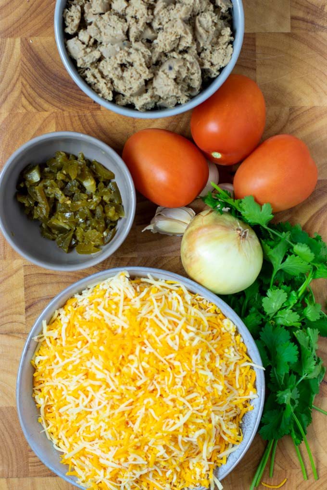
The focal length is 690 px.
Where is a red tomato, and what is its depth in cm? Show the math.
Position in the image: (230, 121)
Endpoints: (211, 161), (249, 78)
Apparent size = √((249 − 211)² + (161 − 78)²) = 91 px
Real size ≈ 7.1 cm
Depth = focal length × real size / apparent size = 690 × 7.1 / 91 = 53.8 cm
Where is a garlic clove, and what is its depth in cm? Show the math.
Position in the image: (170, 220)
Endpoints: (142, 229), (194, 214)
Apparent size = √((194 − 142)² + (229 − 214)²) = 54 px
Real size ≈ 4.5 cm
Depth = focal length × real size / apparent size = 690 × 4.5 / 54 = 57.5 cm
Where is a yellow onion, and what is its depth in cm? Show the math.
Position in the image: (221, 252)
Endpoints: (192, 221), (251, 284)
Apparent size = √((251 − 192)² + (284 − 221)²) = 86 px
Real size ≈ 6.8 cm
Depth = focal length × real size / apparent size = 690 × 6.8 / 86 = 54.6 cm
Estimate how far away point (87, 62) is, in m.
0.491
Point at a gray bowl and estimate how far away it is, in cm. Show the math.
Position in the image: (28, 371)
Endpoints: (16, 386), (259, 355)
Apparent size = √((259 − 16)² + (386 − 355)²) = 245 px
Real size ≈ 19.3 cm
Depth = focal length × real size / apparent size = 690 × 19.3 / 245 = 54.4 cm
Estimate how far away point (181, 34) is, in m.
0.471
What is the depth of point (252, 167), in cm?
54.5
